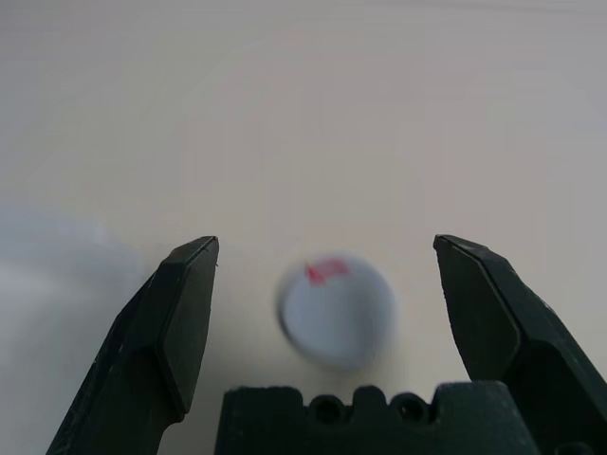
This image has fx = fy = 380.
(1) teleop here, will the grey round cap fit between the pads at 0.03 metres open? (yes/no)
Solution: no
